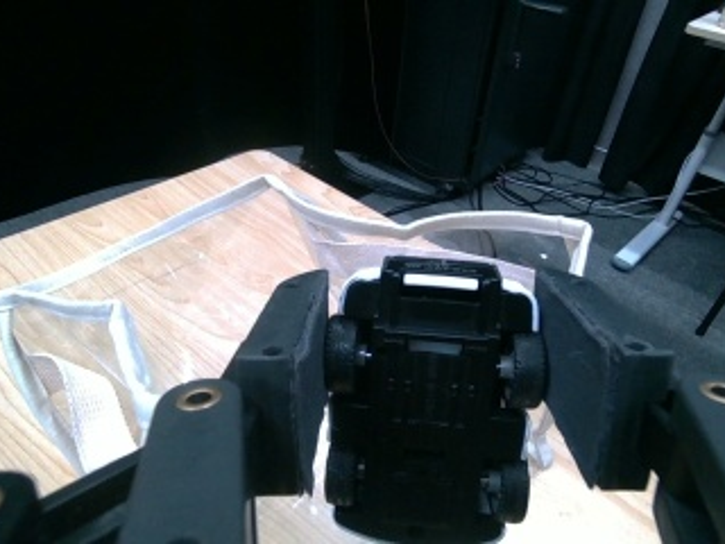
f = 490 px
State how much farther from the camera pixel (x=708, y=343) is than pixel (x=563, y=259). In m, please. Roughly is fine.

Measured from the camera, pixel (x=708, y=343) sits behind pixel (x=563, y=259) by 1.1 meters.

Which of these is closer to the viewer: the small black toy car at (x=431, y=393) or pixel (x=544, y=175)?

For the small black toy car at (x=431, y=393) versus pixel (x=544, y=175), closer to the camera is the small black toy car at (x=431, y=393).

